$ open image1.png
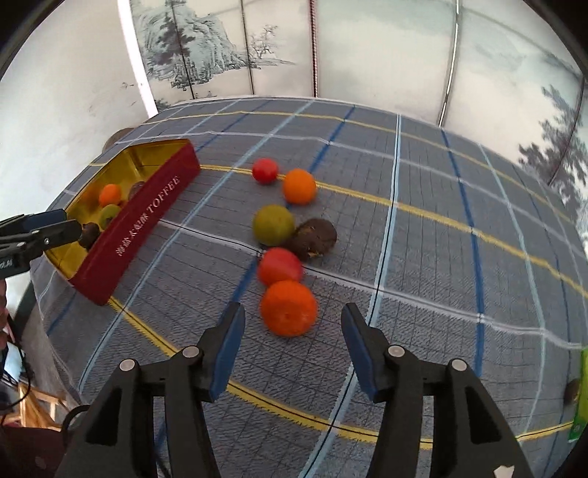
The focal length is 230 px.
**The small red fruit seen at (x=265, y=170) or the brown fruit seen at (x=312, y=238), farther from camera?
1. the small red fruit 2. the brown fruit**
1. the small red fruit

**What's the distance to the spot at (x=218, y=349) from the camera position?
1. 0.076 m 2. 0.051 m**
1. 0.076 m

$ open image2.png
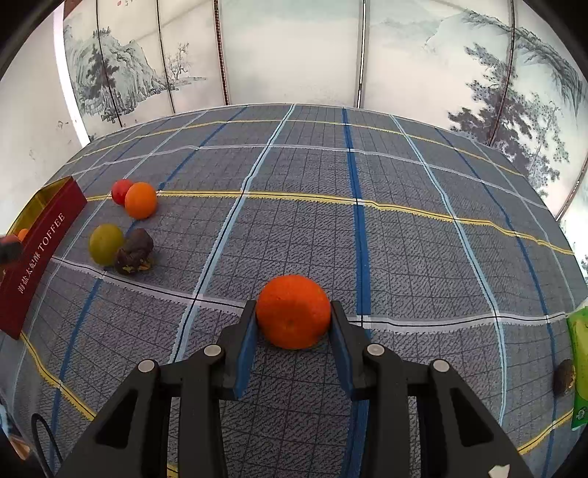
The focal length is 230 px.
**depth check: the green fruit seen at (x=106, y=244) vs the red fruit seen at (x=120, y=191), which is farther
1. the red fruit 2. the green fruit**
1. the red fruit

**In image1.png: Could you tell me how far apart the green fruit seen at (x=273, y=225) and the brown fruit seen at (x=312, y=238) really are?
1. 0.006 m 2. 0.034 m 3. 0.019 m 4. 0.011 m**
2. 0.034 m

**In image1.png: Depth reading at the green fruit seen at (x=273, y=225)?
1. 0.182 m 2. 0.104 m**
1. 0.182 m

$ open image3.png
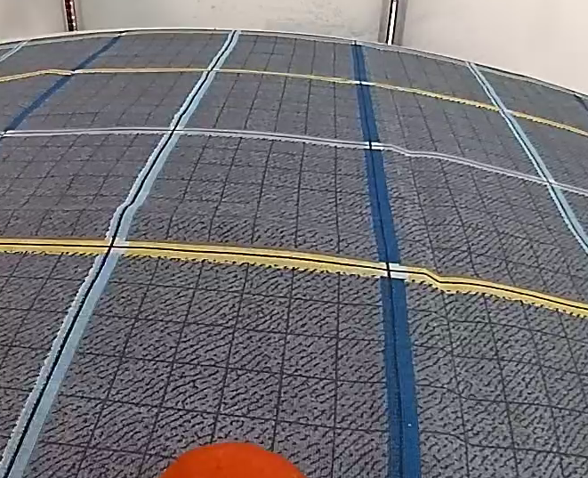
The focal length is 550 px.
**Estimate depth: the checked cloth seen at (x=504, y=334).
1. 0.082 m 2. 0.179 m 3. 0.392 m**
2. 0.179 m

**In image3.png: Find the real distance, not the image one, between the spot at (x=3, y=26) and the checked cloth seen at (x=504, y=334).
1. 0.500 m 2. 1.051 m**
2. 1.051 m

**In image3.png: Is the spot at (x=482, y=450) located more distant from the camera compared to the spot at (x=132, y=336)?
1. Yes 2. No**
2. No

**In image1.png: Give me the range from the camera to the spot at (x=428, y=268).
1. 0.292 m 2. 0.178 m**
2. 0.178 m

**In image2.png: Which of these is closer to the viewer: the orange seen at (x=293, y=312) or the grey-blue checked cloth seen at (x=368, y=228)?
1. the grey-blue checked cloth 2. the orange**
2. the orange

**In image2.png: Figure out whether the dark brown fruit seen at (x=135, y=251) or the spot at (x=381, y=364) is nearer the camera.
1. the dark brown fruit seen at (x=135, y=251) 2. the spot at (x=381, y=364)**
2. the spot at (x=381, y=364)

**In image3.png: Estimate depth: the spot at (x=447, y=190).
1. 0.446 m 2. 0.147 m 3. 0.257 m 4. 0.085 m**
3. 0.257 m

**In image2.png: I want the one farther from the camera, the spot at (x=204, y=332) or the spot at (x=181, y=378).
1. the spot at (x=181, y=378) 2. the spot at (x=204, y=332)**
2. the spot at (x=204, y=332)

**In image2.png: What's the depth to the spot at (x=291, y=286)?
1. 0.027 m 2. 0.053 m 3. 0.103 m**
3. 0.103 m

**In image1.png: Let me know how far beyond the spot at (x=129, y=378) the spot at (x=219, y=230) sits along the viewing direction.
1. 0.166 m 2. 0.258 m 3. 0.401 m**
1. 0.166 m

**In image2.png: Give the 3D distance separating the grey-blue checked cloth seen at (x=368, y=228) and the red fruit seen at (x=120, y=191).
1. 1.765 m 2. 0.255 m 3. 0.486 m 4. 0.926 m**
2. 0.255 m

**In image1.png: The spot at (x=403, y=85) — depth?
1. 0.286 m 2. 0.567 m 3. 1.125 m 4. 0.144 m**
2. 0.567 m

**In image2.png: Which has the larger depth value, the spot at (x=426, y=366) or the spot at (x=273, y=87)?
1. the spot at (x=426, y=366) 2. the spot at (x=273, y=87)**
2. the spot at (x=273, y=87)

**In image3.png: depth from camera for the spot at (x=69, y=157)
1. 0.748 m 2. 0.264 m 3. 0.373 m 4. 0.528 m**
2. 0.264 m

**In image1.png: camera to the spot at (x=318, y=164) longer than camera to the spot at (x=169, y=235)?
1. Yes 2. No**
1. Yes

